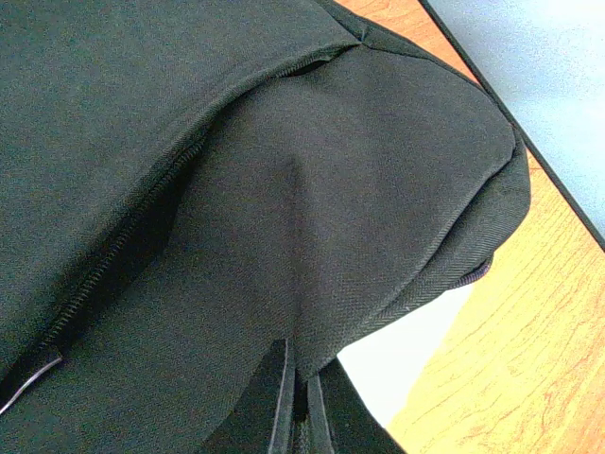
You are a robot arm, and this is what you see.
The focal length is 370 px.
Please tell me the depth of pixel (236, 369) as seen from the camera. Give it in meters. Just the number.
0.152
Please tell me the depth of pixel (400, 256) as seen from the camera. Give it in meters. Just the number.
0.107
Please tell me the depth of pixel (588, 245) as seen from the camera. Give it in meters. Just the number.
0.394
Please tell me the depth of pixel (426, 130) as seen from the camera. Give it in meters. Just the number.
0.156
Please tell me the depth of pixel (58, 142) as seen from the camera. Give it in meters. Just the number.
0.157
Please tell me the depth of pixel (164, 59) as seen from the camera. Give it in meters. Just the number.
0.174
